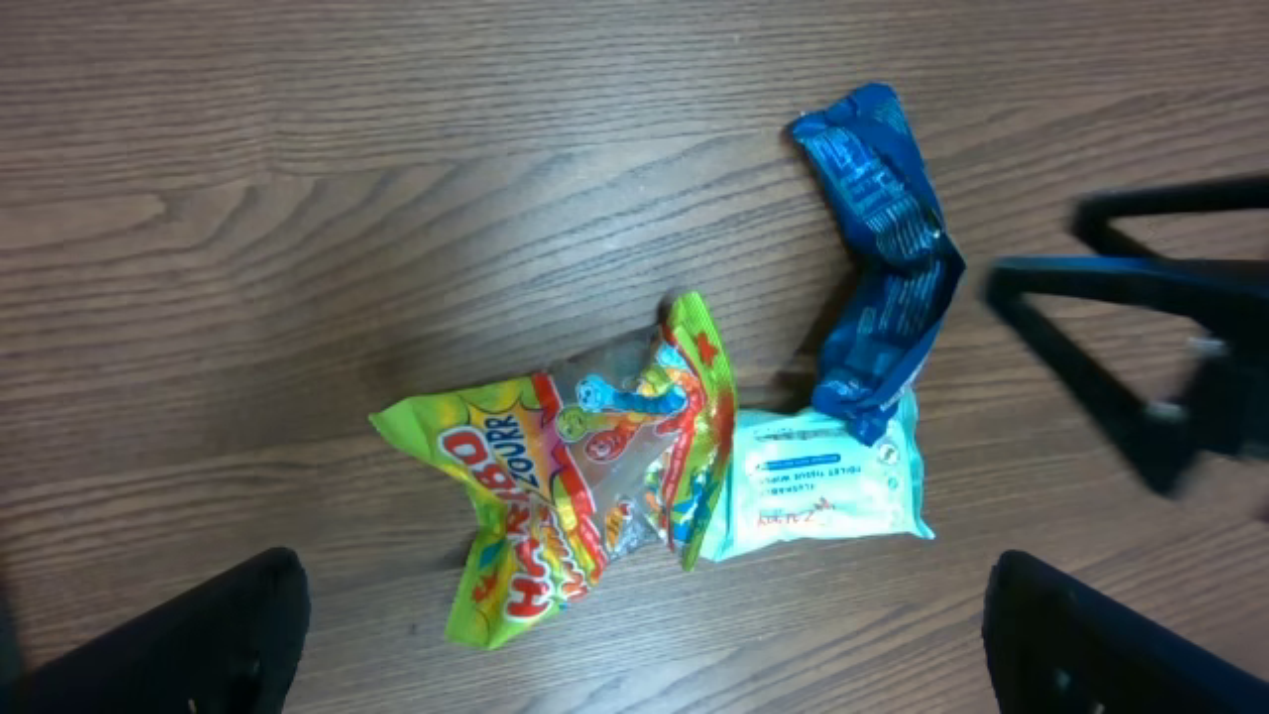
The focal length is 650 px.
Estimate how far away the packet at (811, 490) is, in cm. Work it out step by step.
True span ≈ 6.5 cm
Opposite edges: (803, 412), (816, 536)
Apparent span = √((816 − 803)² + (536 − 412)²) = 125 px
Depth = focal length × true span ÷ apparent span = 650 × 6.5 ÷ 125 = 33.8 cm
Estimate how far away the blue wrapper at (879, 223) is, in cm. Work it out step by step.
True span ≈ 16.7 cm
Opposite edges: (868, 86), (894, 410)
Apparent span = √((894 − 868)² + (410 − 86)²) = 325 px
Depth = focal length × true span ÷ apparent span = 650 × 16.7 ÷ 325 = 33.4 cm
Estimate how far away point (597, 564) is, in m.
0.302
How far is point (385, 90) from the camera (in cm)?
29.9
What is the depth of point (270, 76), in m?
0.289
